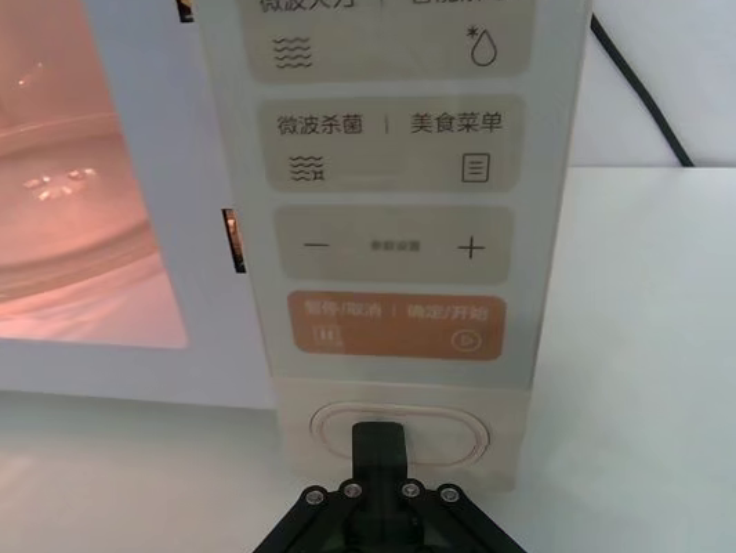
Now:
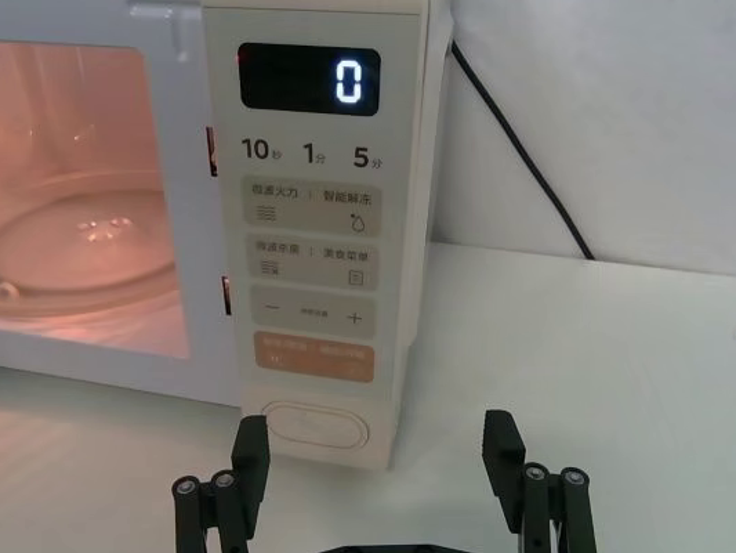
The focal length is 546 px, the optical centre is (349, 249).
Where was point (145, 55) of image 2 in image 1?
out of view
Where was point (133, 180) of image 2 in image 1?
[98, 125]
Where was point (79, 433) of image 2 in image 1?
[43, 469]
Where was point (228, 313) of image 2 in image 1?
[240, 269]
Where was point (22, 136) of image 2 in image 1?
out of view
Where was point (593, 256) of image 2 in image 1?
[691, 162]
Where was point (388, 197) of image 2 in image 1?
out of view
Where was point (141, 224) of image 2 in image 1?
[110, 173]
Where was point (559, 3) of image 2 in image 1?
out of view
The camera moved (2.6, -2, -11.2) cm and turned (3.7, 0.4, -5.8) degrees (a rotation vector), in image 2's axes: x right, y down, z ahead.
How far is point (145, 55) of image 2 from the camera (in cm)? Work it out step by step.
Match in image 1: out of view, so can't triangulate
Depth ≈ 20.6 cm
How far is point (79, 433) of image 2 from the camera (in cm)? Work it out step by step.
Match in image 1: (43, 469)
Lens distortion: small
Without the rotation = (43, 469) rotated by (-3.7, -0.4, 5.8) degrees = (6, 478)
Shift in x = 6 - 79 = -73 px
Pixels from centre = 6 - 349 = -343 px
Depth = (focal length × move right - pixels from centre × move ahead) / shift = (546 × 2.6 - (-343) × (-11.2)) / (-73) = (1419.6 - 3841.6) / (-73) = -2422 / (-73) = 33.2 cm
